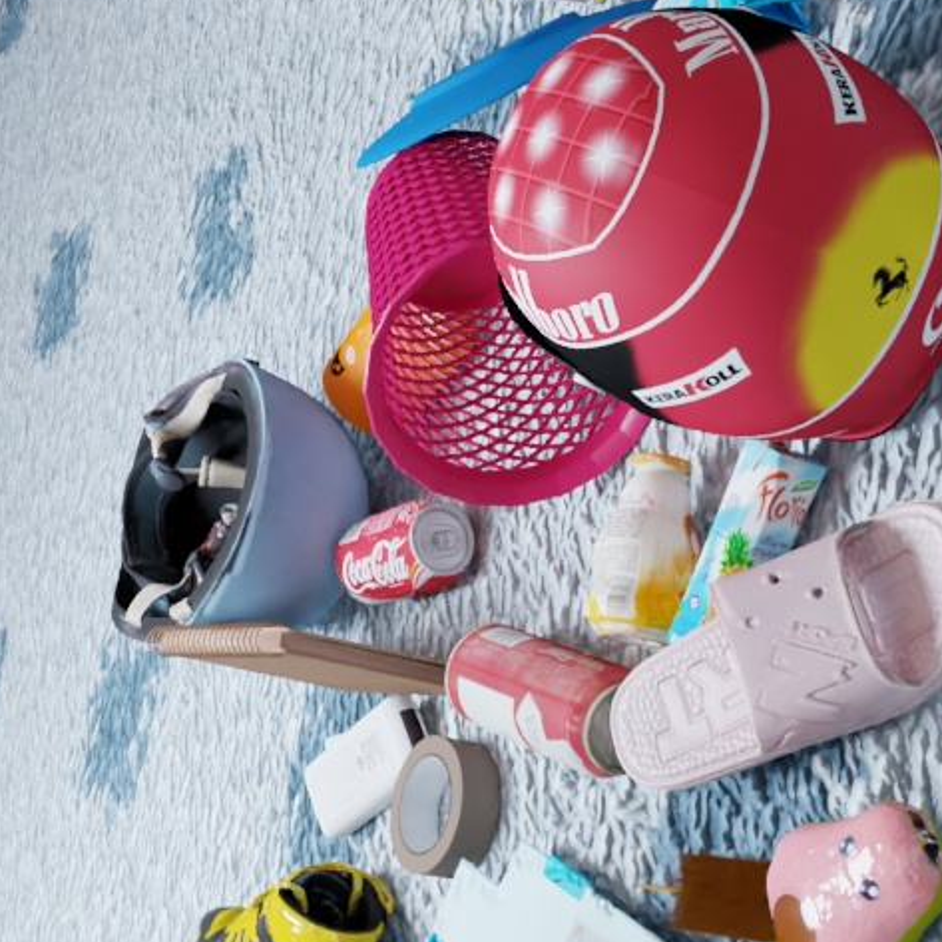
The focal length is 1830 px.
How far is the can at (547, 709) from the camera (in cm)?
110.5
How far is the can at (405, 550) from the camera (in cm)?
129.7
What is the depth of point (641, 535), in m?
1.020
